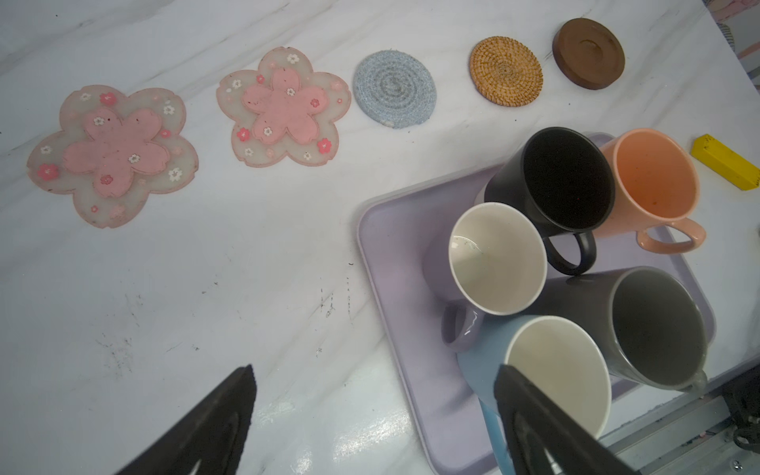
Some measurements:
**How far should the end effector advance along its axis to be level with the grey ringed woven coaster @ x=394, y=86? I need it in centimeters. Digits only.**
31.9

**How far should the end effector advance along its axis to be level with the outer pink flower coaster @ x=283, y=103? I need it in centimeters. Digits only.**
28.7

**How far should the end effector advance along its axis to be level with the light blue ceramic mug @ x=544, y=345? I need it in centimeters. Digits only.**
10.0

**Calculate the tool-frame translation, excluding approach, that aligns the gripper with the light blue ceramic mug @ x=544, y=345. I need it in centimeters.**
14.4 to the right, 9.7 down

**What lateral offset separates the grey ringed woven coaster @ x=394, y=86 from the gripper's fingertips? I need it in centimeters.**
2.3 to the right

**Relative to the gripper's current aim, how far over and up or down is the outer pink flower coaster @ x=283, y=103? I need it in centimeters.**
11.1 to the left, 7.2 up

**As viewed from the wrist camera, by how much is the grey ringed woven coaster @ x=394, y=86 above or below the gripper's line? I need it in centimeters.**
8.9 up

